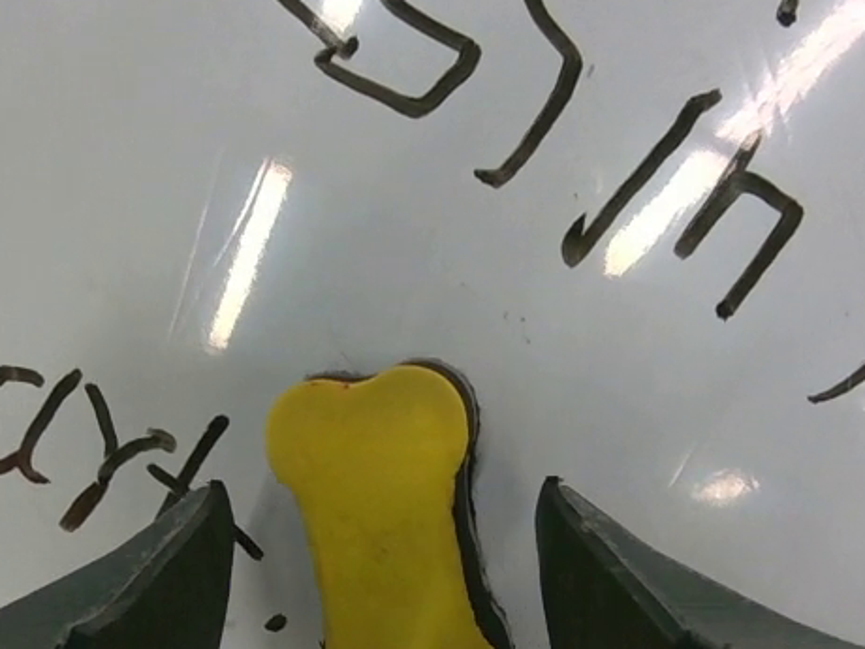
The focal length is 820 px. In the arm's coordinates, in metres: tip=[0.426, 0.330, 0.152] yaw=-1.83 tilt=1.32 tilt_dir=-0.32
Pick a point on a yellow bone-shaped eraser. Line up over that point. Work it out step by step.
Yellow bone-shaped eraser: at (390, 559)
Spot straight below the gripper: (384, 502)
Gap right in the image ≈ 0.002 m
Gap up in the image ≈ -0.010 m
Image right, in the arm's axes = (cos(yaw), sin(yaw)) = (cos(-1.83), sin(-1.83)) = (-0.256, -0.967)
Image up, in the arm's axes = (-sin(yaw), cos(yaw)) = (0.967, -0.256)
Move = gap right × image right + gap up × image up = 0.002 × (-0.256, -0.967) + (-0.010) × (0.967, -0.256) = (-0.010, 0.001) m
Goal = tip + move = (0.426, 0.330) + (-0.010, 0.001) = (0.416, 0.331) m
Length of the move = √((-0.010)² + 0.001²) = 0.010 m
Lined up before the move (within 0.02 m)? 0.010 < 0.02, so yes
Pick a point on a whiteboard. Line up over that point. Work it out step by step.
Whiteboard: at (70, 166)
Spot straight below the gripper: (384, 502)
Gap right in the image ≈ -0.064 m
Gap up in the image ≈ 0.063 m
Image right, in the arm's axes = (cos(yaw), sin(yaw)) = (cos(-1.83), sin(-1.83)) = (-0.256, -0.967)
Image up, in the arm's axes = (-sin(yaw), cos(yaw)) = (0.967, -0.256)
Move = gap right × image right + gap up × image up = -0.064 × (-0.256, -0.967) + 0.063 × (0.967, -0.256) = (0.077, 0.046) m
Goal = tip + move = (0.426, 0.330) + (0.077, 0.046) = (0.503, 0.376) m
Length of the move = √(0.077² + 0.046²) = 0.090 m
Lined up before the move (within 0.02 m)? 0.090 ≥ 0.02, so no
